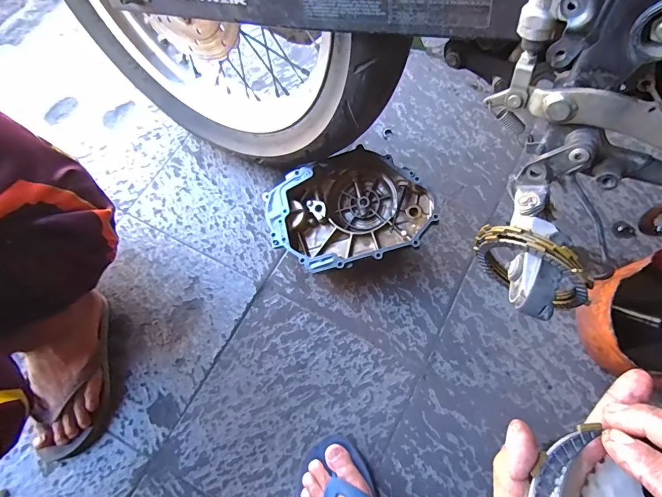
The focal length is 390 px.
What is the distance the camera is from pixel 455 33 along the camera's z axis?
1.079 feet

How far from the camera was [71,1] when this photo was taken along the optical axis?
652 mm

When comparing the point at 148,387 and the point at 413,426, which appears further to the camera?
the point at 148,387

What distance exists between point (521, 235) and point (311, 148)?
0.360 meters

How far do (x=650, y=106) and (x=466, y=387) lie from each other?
0.452m

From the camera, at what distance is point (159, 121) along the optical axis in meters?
0.815

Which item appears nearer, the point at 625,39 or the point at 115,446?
the point at 625,39

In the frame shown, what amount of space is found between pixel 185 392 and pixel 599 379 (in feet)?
2.117

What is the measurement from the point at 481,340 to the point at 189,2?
23.65 inches

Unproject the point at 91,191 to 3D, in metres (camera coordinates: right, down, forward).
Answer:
(-0.321, -0.078, 0.561)

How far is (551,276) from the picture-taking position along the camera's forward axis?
1.041ft

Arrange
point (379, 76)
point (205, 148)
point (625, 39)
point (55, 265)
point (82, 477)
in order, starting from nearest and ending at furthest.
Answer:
point (625, 39) → point (379, 76) → point (55, 265) → point (82, 477) → point (205, 148)

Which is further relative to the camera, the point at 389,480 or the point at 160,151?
the point at 160,151

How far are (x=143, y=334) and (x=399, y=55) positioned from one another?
575mm

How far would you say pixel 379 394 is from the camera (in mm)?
592

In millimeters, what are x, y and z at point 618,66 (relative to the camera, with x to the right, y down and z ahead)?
(210, -133, 260)

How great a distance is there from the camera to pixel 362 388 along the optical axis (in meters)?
0.598

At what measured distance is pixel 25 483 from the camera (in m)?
0.610

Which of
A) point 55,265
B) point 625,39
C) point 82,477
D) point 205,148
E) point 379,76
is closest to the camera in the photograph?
point 625,39

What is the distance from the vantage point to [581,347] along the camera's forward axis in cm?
57.5

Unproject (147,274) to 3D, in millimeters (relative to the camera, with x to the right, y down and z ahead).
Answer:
(-311, 44, 704)

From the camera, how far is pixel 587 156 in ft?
0.990

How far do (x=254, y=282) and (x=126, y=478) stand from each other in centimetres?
33.2
